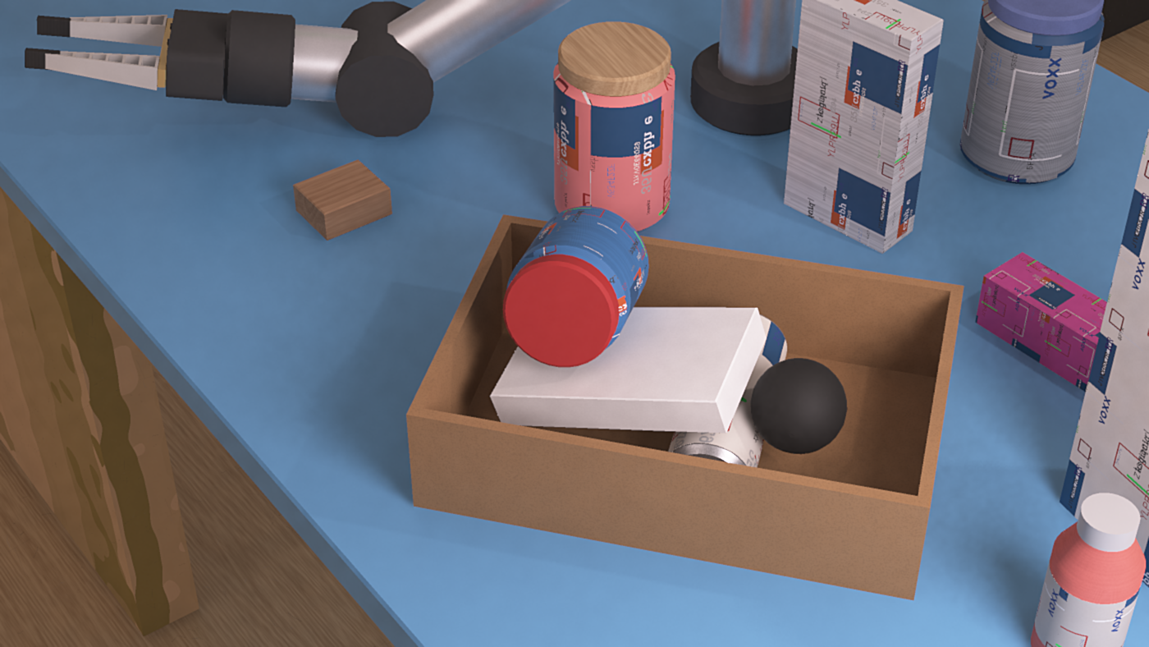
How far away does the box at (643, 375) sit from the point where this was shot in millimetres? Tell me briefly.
About 1075 millimetres.

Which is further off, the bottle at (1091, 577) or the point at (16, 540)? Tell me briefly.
Looks like the point at (16, 540).

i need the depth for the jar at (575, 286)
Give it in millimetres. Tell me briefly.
1065 millimetres.

